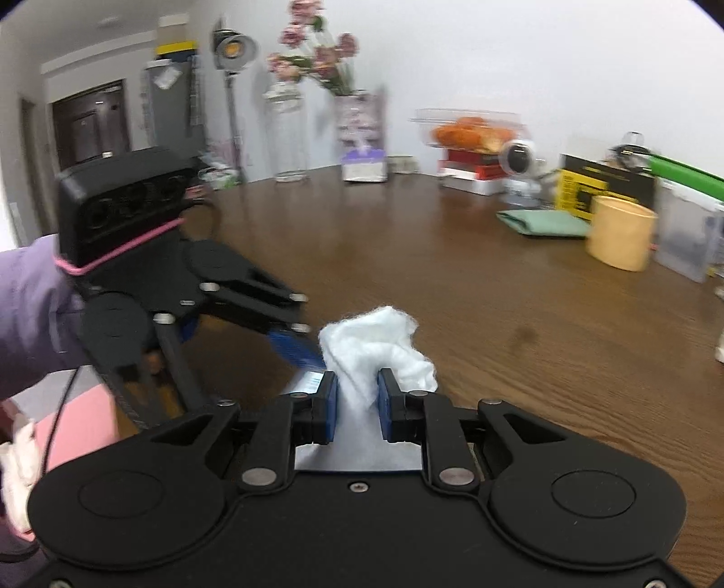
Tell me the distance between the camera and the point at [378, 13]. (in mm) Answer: 739
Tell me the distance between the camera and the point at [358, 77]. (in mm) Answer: 921
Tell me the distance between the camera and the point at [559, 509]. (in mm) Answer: 39
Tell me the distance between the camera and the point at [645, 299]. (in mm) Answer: 269
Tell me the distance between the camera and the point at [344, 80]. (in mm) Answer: 838
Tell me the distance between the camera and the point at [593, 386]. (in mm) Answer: 187
